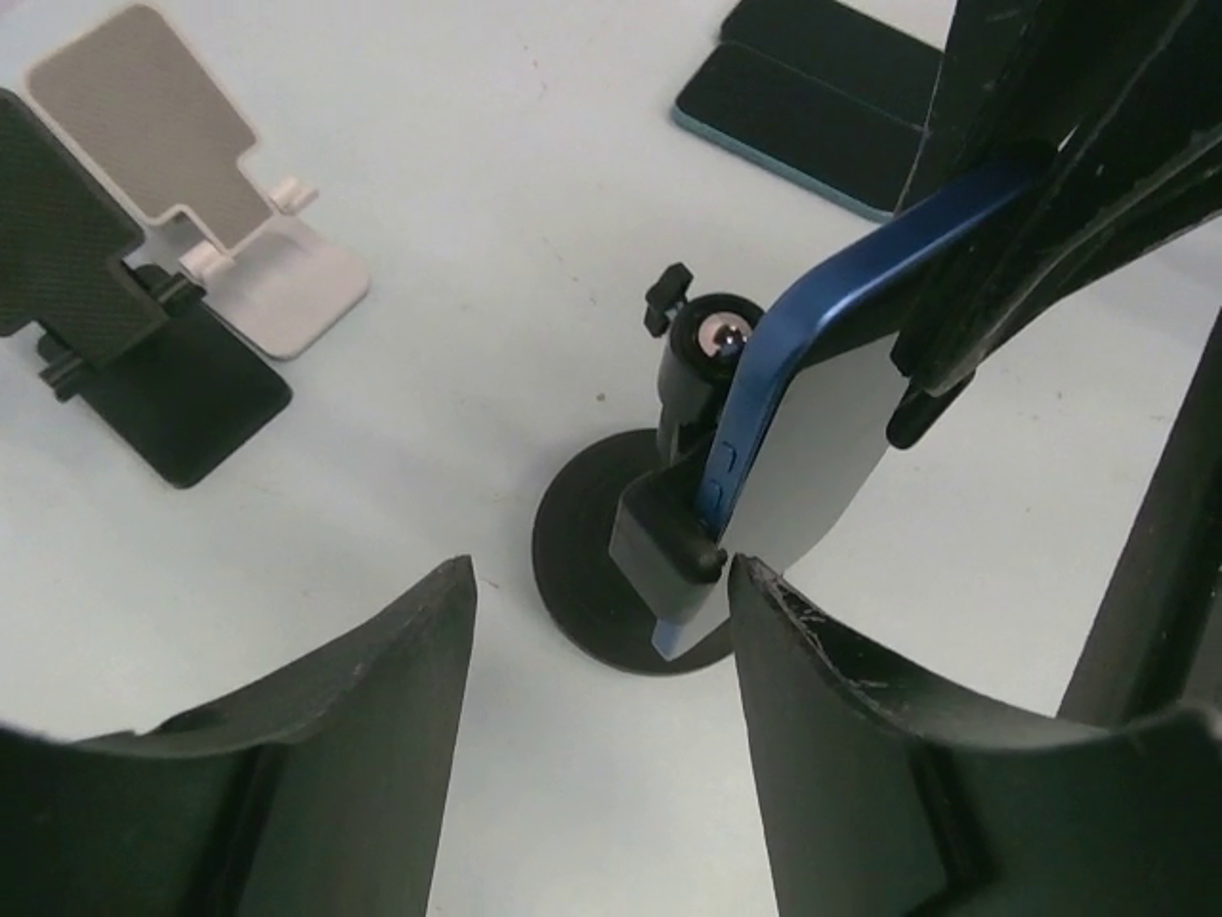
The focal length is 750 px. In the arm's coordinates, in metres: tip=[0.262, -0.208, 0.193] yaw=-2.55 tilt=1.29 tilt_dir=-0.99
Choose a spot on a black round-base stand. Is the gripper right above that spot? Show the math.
Black round-base stand: at (587, 593)
Going straight down, the gripper lands at: (609, 676)
Gap right in the image ≈ -0.010 m
Gap up in the image ≈ 0.034 m
Image right, in the arm's axes = (cos(yaw), sin(yaw)) = (cos(-2.55), sin(-2.55)) = (-0.830, -0.558)
Image up, in the arm's axes = (-sin(yaw), cos(yaw)) = (0.558, -0.830)
Move = gap right · image right + gap up · image up = -0.010 · (-0.830, -0.558) + 0.034 · (0.558, -0.830) = (0.027, -0.023) m
Goal = tip + move = (0.262, -0.208) + (0.027, -0.023) = (0.289, -0.231) m
Length of the move = √(0.027² + (-0.023)²) = 0.035 m
Lined up (within 0.02 m)? 0.035 ≥ 0.02, so no
